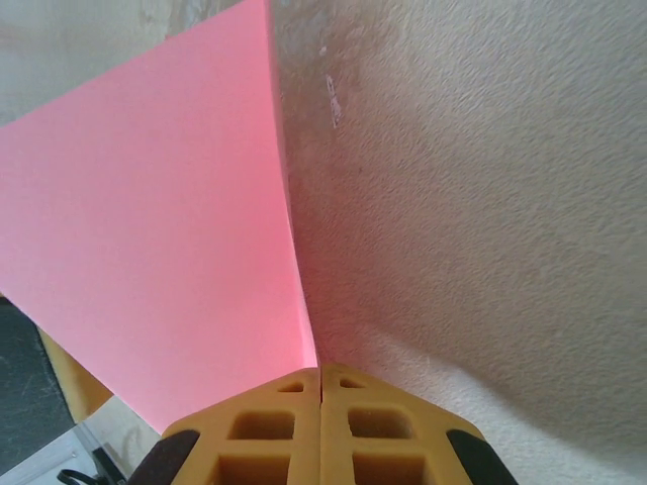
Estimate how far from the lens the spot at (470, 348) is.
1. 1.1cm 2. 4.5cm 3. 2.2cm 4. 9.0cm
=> 4. 9.0cm
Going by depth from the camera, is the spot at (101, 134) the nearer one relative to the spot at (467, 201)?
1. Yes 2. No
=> 2. No
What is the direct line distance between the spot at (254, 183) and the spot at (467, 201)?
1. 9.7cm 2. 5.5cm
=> 2. 5.5cm
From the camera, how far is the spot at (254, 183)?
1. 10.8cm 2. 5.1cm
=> 1. 10.8cm
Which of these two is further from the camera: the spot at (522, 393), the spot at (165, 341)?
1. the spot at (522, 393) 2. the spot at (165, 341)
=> 2. the spot at (165, 341)
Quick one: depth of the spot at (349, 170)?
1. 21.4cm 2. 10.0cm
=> 2. 10.0cm
